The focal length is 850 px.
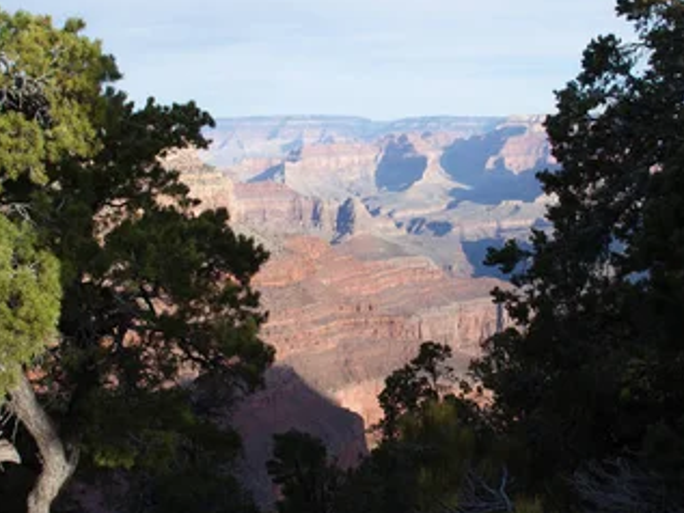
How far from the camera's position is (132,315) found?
10.1 m

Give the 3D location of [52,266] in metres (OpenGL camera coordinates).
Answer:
(-2.91, -0.10, -8.61)

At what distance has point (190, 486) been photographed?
17916 millimetres

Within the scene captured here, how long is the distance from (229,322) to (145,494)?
31.6ft

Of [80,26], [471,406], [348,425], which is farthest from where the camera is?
[348,425]

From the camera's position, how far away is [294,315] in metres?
64.9

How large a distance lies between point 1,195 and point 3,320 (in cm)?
194

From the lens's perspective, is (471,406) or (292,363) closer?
(471,406)

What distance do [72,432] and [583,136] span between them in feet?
30.7

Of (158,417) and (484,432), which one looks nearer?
(158,417)

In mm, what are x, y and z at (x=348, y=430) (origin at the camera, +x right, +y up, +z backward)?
(419, -10861, -52654)

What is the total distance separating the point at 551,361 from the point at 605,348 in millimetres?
1692

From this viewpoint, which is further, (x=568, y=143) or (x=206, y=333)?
(x=568, y=143)

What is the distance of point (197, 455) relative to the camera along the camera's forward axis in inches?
478

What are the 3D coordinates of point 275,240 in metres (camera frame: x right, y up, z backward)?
(-6.03, 1.44, -76.83)

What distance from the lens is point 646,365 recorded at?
34.2 ft

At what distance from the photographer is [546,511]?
32.4 feet

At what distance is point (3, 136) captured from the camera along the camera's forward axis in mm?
8416

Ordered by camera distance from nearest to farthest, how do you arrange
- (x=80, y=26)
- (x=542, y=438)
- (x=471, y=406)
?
(x=80, y=26) < (x=542, y=438) < (x=471, y=406)

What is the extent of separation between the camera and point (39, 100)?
9077 mm

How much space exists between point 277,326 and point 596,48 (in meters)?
49.3

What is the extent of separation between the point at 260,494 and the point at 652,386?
27.5 m

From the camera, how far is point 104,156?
33.3 feet
